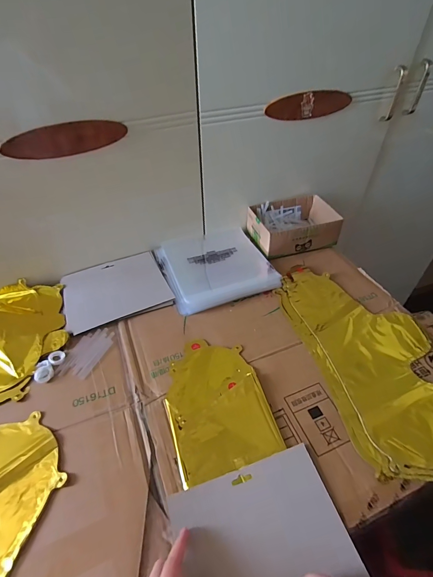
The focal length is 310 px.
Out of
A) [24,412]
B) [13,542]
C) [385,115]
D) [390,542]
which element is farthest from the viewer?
[385,115]

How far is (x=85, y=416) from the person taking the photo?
1.537 feet

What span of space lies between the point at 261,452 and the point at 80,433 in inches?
10.11

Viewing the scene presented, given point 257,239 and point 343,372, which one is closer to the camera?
point 343,372

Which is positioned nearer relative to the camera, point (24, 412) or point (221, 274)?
point (24, 412)

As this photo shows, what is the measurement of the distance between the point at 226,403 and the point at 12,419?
12.58 inches

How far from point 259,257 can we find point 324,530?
483 mm

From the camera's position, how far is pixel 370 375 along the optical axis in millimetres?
512

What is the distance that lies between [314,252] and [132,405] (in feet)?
1.640

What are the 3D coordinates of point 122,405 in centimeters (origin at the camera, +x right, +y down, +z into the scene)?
(-14.3, 17.8, 47.9)

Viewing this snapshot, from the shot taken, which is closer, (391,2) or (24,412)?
(24,412)

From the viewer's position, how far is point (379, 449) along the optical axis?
43.6cm

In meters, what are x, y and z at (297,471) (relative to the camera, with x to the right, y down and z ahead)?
(0.106, 0.240, 0.412)

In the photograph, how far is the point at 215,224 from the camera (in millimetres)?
750

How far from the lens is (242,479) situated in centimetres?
40.8

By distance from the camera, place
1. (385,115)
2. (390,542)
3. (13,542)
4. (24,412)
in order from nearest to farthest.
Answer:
1. (13,542)
2. (24,412)
3. (390,542)
4. (385,115)

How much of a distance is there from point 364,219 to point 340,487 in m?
1.137

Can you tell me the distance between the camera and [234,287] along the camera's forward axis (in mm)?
648

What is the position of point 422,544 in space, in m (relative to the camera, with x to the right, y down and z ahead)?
(0.431, 0.537, 0.659)

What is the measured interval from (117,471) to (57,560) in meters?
0.101

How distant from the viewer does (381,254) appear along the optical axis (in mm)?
1359

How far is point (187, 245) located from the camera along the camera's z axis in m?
0.738

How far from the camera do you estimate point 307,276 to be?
2.173ft
